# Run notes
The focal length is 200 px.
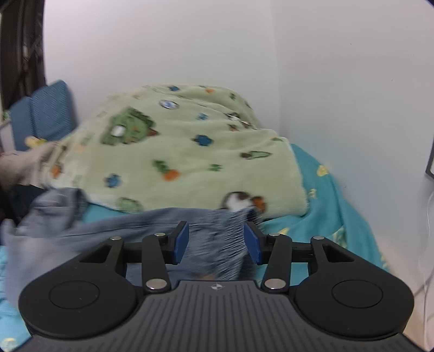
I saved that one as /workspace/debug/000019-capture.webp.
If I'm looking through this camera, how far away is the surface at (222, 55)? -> 887 mm
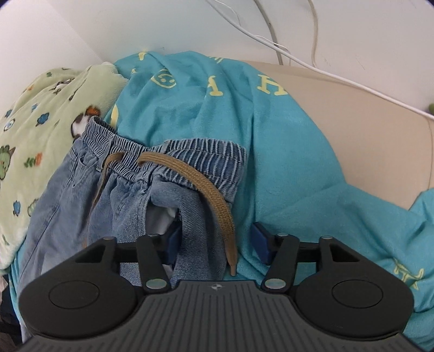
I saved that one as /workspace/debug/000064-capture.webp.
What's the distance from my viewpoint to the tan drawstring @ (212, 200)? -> 136 mm
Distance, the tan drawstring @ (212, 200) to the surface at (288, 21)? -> 290 mm
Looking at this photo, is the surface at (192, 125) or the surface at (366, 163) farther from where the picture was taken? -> The surface at (192, 125)
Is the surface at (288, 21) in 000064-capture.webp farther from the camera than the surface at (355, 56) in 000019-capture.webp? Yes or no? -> No
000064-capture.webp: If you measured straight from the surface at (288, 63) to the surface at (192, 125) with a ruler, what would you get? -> 213 mm
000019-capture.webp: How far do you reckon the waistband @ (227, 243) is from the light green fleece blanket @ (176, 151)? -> 307 mm
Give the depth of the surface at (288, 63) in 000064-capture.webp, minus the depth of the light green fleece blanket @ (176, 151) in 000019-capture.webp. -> -223 mm
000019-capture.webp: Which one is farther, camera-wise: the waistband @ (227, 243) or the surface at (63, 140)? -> The surface at (63, 140)
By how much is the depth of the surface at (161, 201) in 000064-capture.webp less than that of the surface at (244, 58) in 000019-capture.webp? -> 748 mm
